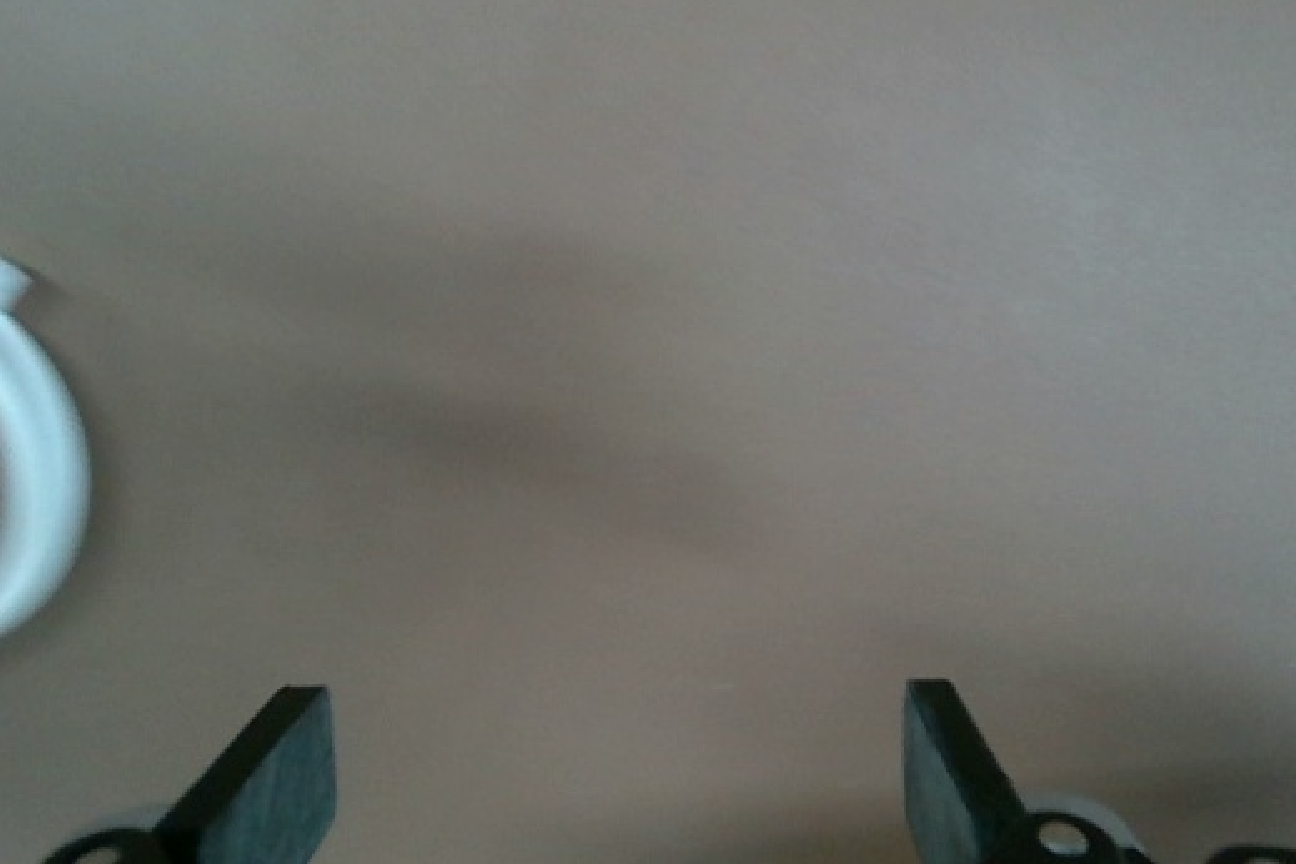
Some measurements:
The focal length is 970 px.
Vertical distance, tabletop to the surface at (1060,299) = 0.000 meters
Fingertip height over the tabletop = 0.199 meters
